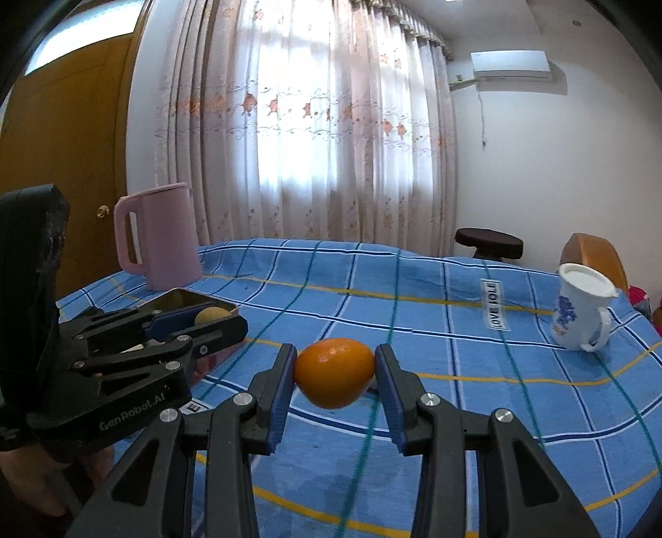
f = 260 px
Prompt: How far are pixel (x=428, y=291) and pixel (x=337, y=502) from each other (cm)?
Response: My estimate is 31.5 centimetres.

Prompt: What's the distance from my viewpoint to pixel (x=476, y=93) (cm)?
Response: Close to 165.7 centimetres.

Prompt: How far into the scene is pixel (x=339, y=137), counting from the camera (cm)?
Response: It's about 130.5 centimetres away.

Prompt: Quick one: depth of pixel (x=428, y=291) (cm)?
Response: Looks like 37.0 centimetres.

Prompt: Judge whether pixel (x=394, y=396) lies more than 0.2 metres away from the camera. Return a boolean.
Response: false

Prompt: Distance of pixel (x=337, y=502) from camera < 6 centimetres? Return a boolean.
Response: false

